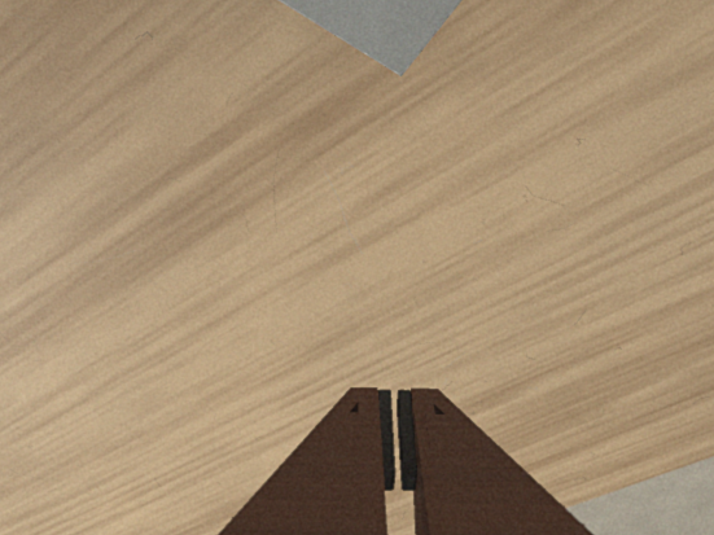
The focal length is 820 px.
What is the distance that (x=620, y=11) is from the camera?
0.248 meters

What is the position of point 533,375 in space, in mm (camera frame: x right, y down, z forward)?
(76, 46, 358)

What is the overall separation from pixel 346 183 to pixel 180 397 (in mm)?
142

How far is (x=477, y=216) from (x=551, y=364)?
3.50 inches

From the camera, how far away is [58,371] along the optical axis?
36.0cm

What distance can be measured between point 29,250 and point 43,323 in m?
0.040

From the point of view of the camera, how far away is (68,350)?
351mm

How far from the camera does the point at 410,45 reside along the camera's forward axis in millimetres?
204

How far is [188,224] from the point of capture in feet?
0.997

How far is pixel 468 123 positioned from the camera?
0.274 m

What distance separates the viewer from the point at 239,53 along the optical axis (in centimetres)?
25.8

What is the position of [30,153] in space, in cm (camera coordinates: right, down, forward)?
(-11.5, -4.0, 28.3)

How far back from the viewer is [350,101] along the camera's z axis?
0.269 meters

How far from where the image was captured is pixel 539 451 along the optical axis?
0.395 m

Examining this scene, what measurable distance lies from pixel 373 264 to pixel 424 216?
0.098 ft

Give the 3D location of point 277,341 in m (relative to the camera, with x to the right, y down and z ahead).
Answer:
(-0.033, 0.031, 0.346)
